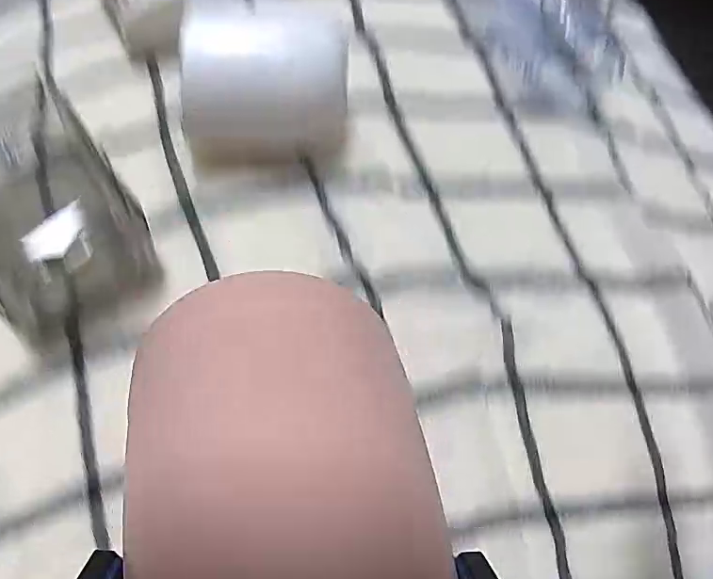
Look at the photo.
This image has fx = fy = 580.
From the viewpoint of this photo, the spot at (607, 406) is 0.228 m away.
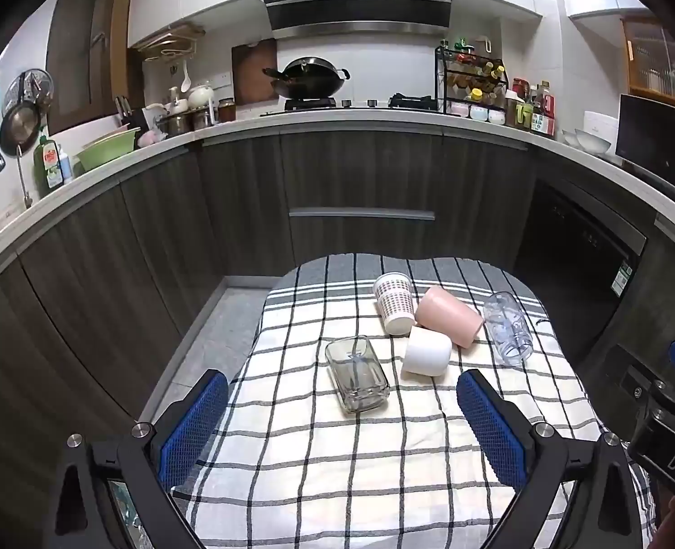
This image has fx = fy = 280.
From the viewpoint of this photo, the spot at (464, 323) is 0.402 m away.
